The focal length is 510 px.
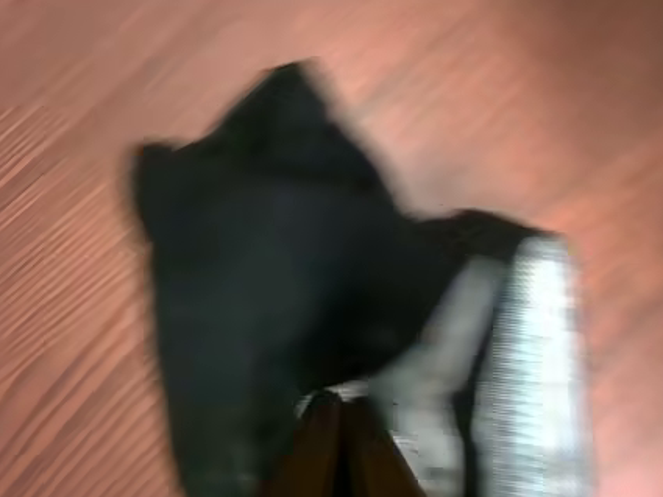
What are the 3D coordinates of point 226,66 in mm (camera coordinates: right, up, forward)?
(-61, 107, 297)

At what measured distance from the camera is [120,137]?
30.0 centimetres

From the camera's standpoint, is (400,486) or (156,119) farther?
(156,119)

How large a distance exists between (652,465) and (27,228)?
0.39 metres

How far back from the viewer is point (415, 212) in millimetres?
288

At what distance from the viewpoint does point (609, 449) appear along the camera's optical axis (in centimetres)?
28.2

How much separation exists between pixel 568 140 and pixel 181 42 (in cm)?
23.3

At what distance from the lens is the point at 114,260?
0.985 feet

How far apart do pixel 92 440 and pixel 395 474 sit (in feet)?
0.96

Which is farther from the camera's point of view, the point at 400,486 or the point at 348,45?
the point at 348,45

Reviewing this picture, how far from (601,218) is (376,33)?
0.17m

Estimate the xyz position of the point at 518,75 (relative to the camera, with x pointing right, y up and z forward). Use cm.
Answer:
(10.8, 10.0, 28.7)

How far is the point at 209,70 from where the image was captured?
0.976 feet

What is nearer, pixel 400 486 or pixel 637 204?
pixel 400 486

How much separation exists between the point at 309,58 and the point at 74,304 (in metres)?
0.20

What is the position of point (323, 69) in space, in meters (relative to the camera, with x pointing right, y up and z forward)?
(-0.004, 0.105, 0.293)

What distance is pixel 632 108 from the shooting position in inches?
11.12

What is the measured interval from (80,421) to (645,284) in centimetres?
33.6

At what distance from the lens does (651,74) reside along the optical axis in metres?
0.28

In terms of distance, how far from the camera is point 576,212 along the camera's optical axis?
284mm

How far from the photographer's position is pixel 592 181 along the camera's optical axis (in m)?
0.28
